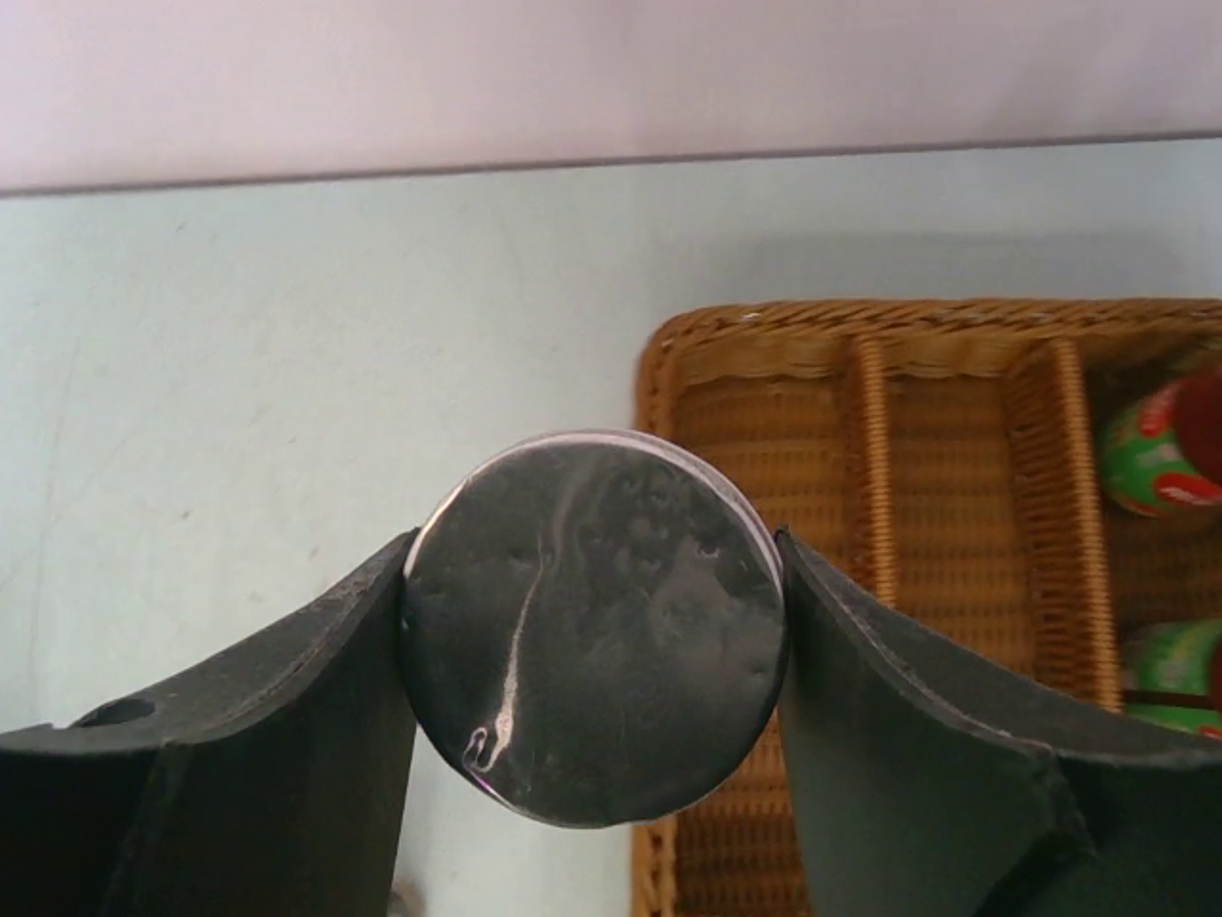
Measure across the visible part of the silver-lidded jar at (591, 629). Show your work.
True span ≈ 5.5 cm
Opposite edges: (574, 431), (608, 824)
Span in pixels = √((608 − 574)² + (824 − 431)²) = 394 px
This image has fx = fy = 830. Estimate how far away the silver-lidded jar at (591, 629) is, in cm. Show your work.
Depth = focal length × true span / span in pixels = 830 × 5.5 / 394 = 11.6 cm
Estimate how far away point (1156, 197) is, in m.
0.444
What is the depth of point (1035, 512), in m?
0.379
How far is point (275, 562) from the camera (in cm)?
42.4
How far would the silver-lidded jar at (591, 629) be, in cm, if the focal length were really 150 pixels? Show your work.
Depth = focal length × true span / span in pixels = 150 × 5.5 / 394 = 2.1 cm
